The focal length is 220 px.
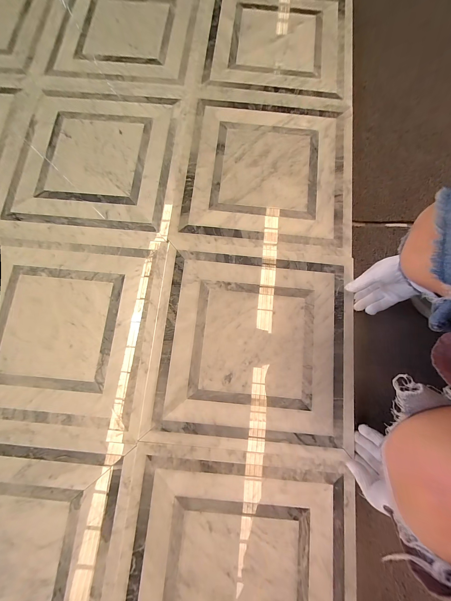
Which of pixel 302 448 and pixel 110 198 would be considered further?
pixel 110 198

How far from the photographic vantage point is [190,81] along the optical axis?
0.581 m

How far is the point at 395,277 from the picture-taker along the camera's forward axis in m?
0.362

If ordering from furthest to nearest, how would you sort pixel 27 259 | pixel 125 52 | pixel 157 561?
1. pixel 125 52
2. pixel 27 259
3. pixel 157 561

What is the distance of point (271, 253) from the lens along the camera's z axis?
480 millimetres

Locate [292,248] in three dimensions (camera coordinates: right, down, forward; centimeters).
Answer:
(14.7, -11.4, 48.1)

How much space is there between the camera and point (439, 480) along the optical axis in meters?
0.130

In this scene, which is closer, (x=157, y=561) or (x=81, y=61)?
(x=157, y=561)

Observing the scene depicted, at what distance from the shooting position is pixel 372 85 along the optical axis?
22.64 inches

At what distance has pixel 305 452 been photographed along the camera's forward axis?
0.392 metres

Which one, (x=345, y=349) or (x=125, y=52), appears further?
(x=125, y=52)

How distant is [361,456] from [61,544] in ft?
1.796

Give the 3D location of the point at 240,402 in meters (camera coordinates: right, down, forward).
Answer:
(0.028, 0.196, 0.412)

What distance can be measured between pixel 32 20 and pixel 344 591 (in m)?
1.512

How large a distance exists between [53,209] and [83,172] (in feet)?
0.369

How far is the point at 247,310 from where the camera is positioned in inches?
17.69

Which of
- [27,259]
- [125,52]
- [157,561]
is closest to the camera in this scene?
[157,561]

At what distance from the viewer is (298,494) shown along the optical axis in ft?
1.240

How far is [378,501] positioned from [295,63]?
3.068 ft

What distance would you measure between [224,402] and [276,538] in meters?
0.239

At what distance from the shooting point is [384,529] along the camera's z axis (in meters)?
0.375

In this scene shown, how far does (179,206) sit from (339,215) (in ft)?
1.174

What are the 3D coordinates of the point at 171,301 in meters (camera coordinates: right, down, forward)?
(-0.112, 0.003, 0.456)
